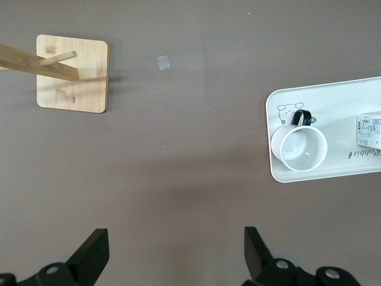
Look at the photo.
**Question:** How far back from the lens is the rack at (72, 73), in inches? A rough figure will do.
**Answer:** 19 inches.

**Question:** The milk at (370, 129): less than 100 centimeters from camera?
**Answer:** Yes.

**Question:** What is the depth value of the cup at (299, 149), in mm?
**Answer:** 545 millimeters.

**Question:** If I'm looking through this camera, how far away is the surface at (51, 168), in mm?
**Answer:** 556 millimeters.

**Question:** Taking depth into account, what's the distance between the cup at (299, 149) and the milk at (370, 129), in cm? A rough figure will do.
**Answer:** 15 centimeters.

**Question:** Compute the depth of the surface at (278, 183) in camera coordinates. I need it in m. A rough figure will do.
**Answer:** 0.56 meters.

